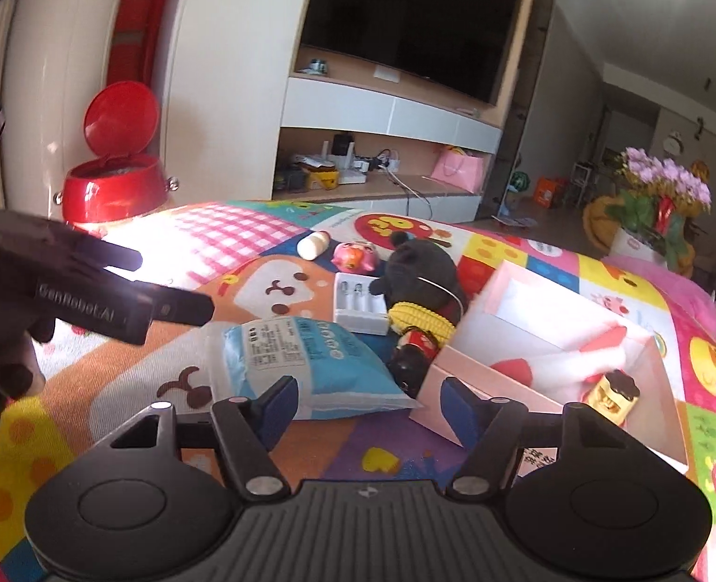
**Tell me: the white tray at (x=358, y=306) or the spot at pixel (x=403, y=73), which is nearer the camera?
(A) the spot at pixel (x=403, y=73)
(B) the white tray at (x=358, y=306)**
(B)

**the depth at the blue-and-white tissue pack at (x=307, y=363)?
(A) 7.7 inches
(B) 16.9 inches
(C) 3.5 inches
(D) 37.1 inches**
(A)

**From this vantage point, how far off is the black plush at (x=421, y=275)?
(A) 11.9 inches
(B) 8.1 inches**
(A)

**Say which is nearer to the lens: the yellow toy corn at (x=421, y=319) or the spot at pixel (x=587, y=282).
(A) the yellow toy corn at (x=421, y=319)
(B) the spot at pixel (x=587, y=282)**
(A)

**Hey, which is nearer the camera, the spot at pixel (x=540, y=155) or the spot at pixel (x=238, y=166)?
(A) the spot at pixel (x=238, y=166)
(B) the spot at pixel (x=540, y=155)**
(A)

